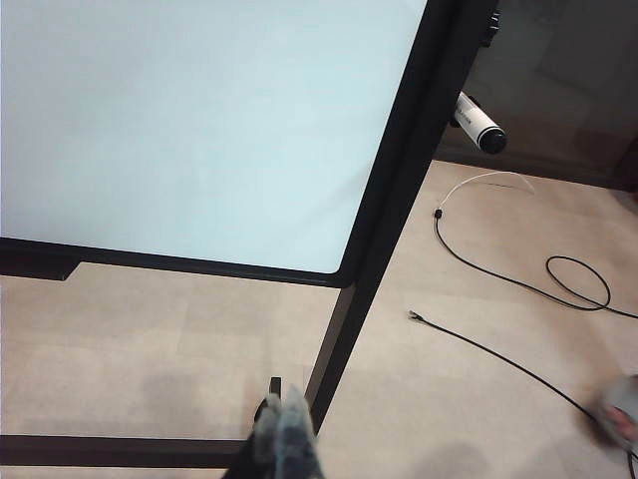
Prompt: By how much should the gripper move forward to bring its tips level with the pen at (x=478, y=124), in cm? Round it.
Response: approximately 21 cm

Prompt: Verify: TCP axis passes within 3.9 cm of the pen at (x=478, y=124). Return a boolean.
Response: false

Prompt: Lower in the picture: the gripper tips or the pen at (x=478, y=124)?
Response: the gripper tips

